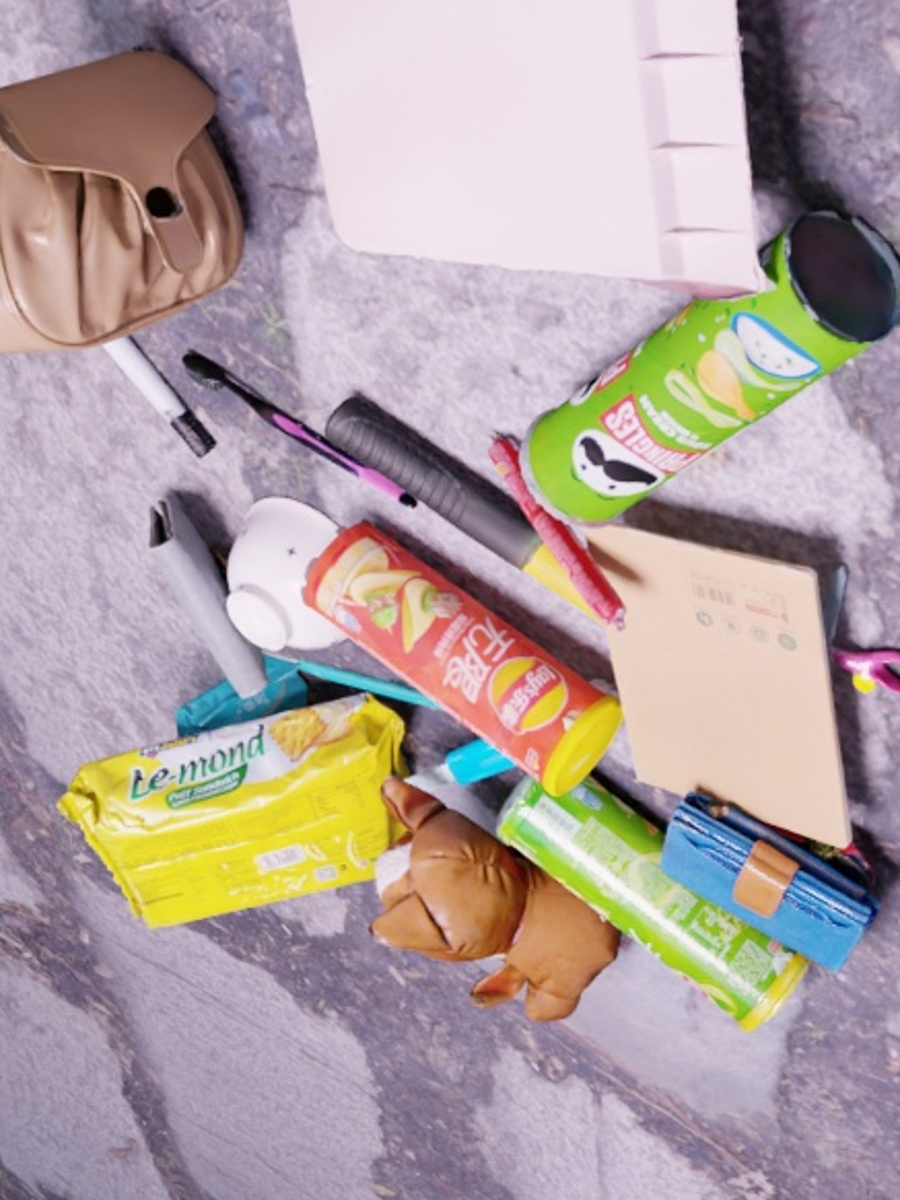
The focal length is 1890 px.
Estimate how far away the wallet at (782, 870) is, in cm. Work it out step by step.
Edge pixels: (669, 823), (866, 930)
Real size: about 13.6 cm
Size in pixels = sqrt((866 - 669)^2 + (930 - 823)^2) = 224 px
Depth = focal length * real size / size in pixels = 1890 * 13.6 / 224 = 114.8 cm
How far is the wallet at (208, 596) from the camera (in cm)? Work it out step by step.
Edge pixels: (154, 504), (258, 692)
Real size: about 15.1 cm
Size in pixels = sqrt((258 - 154)^2 + (692 - 504)^2) = 215 px
Depth = focal length * real size / size in pixels = 1890 * 15.1 / 215 = 132.7 cm
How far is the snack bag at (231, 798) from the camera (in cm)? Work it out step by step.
Edge pixels: (59, 809), (404, 727)
Real size: about 25.6 cm
Size in pixels = sqrt((404 - 59)^2 + (809 - 727)^2) = 355 px
Depth = focal length * real size / size in pixels = 1890 * 25.6 / 355 = 136.3 cm
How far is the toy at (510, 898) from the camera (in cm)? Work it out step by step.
Edge pixels: (382, 793), (618, 951)
Real size: about 19.5 cm
Size in pixels = sqrt((618 - 382)^2 + (951 - 793)^2) = 284 px
Depth = focal length * real size / size in pixels = 1890 * 19.5 / 284 = 129.8 cm
